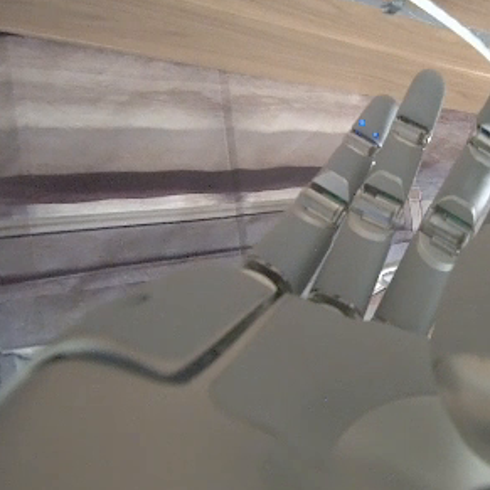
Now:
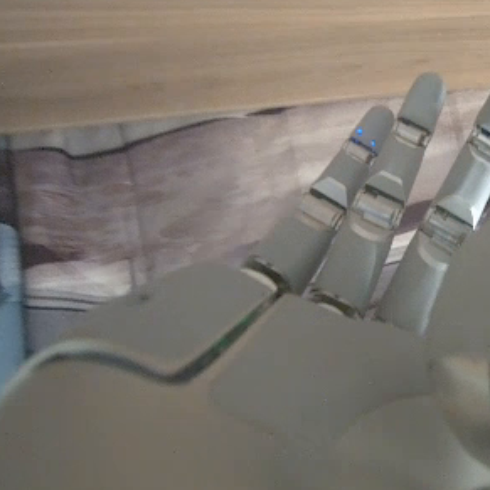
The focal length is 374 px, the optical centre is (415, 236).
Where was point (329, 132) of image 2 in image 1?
[67, 76]
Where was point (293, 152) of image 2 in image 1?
[12, 86]
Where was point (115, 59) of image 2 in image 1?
out of view
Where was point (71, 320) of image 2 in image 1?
out of view
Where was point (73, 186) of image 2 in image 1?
out of view
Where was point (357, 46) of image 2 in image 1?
out of view
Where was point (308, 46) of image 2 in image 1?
out of view
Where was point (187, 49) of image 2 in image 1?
out of view
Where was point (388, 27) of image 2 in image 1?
out of view
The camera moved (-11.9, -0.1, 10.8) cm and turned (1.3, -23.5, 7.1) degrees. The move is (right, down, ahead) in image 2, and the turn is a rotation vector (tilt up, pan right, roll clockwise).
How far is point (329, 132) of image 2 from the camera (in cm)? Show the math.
Same point in image 1: (67, 76)
Lens distortion: small, but non-square pixels can throw off triangulation
Depth: about 53.0 cm
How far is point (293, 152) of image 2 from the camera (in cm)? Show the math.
Same point in image 1: (12, 86)
Lens distortion: small, but non-square pixels can throw off triangulation
Depth: about 52.3 cm
